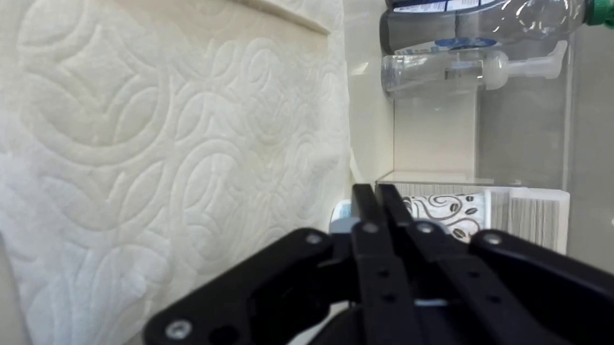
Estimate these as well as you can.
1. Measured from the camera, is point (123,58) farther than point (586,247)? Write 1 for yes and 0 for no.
0
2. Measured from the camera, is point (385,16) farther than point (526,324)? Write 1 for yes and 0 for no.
1
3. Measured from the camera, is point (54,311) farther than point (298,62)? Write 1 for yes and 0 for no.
0
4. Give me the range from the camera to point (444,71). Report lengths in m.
0.467 m
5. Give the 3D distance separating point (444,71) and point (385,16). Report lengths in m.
0.092 m
